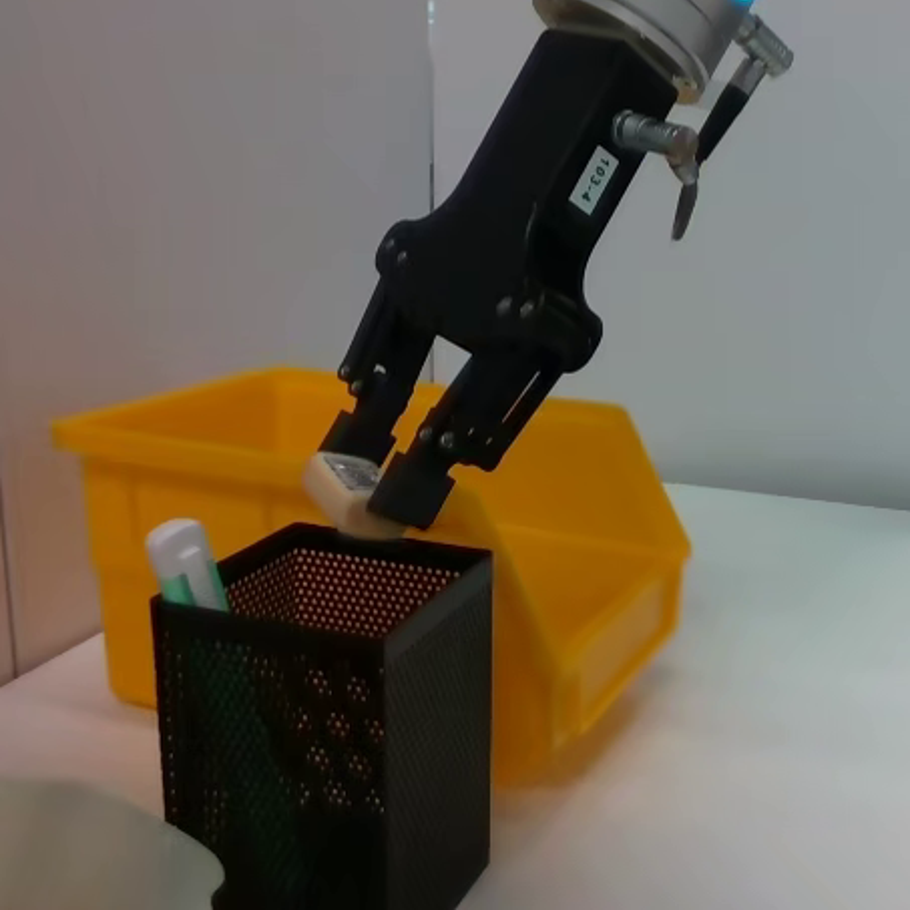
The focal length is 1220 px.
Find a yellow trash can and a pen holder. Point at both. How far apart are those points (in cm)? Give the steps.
Yellow trash can: pixel (577, 523), depth ~ 54.7 cm
Pen holder: pixel (324, 708), depth ~ 32.8 cm
Gap in the image plane ~ 6.7 cm
Depth gap = 54.7 - 32.8 = 21.9 cm
Distance = sqrt(gap in the image plane**2 + depth gap**2) = sqrt(6.7**2 + 21.9**2) = 22.9 cm
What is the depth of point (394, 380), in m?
0.377
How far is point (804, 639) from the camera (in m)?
0.597
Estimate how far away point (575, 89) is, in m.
0.326
